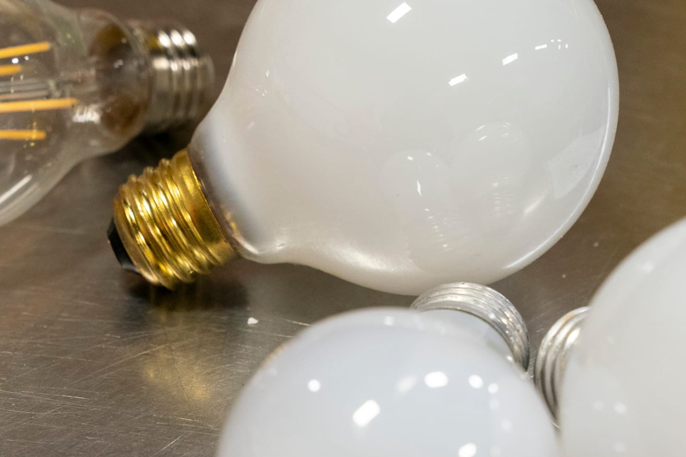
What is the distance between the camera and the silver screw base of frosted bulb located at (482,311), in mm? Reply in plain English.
In this image, the depth of the silver screw base of frosted bulb located at (482,311) is roughly 332 mm.
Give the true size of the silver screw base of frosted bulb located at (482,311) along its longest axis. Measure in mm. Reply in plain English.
The real-world length of the silver screw base of frosted bulb located at (482,311) comes to approximately 22 mm.
